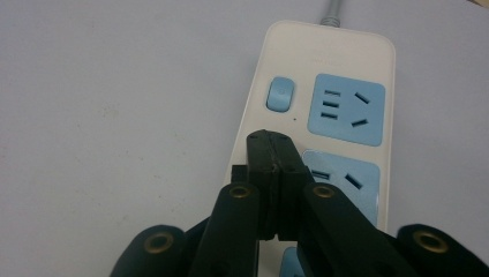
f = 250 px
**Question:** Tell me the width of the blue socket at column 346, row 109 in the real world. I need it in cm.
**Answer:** 3.3 centimeters.

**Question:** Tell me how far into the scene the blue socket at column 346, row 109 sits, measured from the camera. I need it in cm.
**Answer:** 11.9 centimeters.

